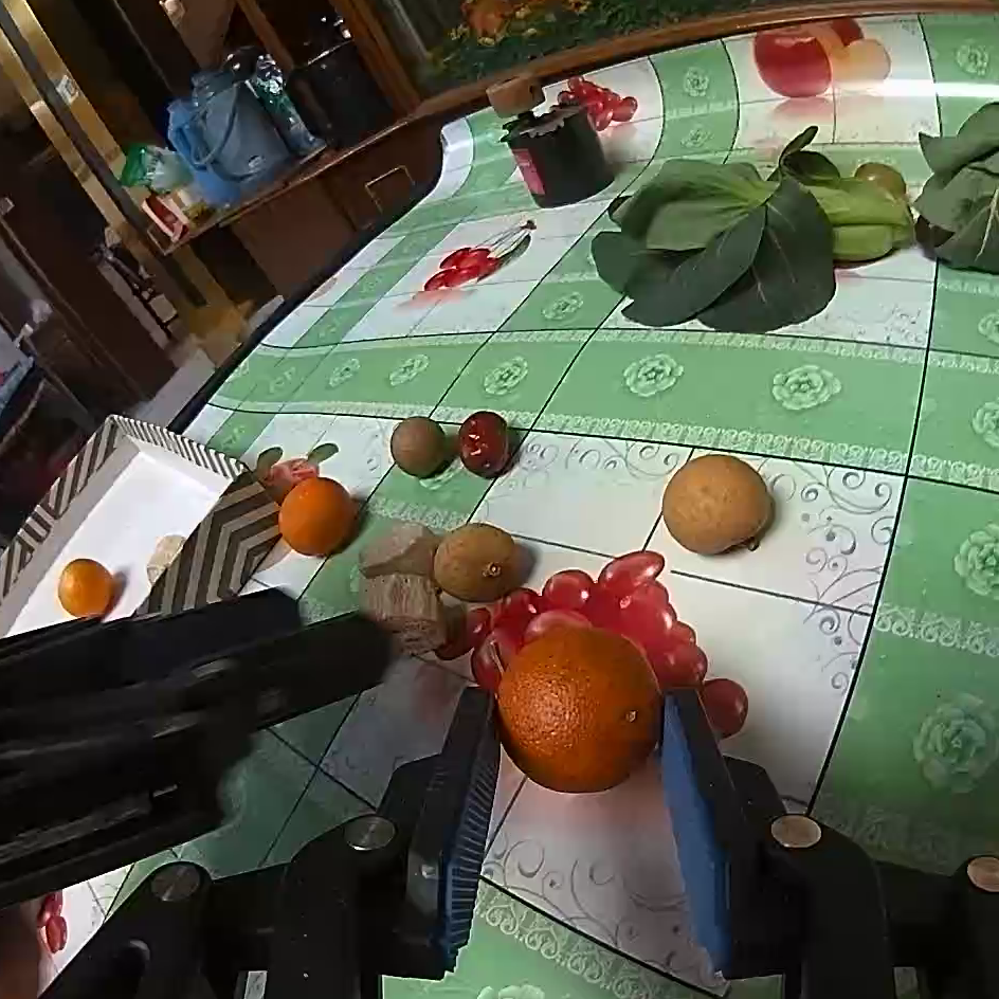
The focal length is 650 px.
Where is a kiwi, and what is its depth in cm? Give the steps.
Location: (476, 567)
Edge pixels: (434, 562), (524, 562)
Size in pixels = 524 - 434 = 90 px
Real size: about 2.6 cm
Distance from the camera = focal length * real size / size in pixels = 650 * 2.6 / 90 = 18.8 cm
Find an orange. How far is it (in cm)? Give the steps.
Location: (576, 696)
Edge pixels: (579, 627), (579, 792)
Size in pixels = 792 - 627 = 165 px
Real size: about 3.0 cm
Distance from the camera = focal length * real size / size in pixels = 650 * 3.0 / 165 = 11.8 cm
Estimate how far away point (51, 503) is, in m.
0.339
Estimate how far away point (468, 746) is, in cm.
9.8
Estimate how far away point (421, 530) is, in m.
0.205
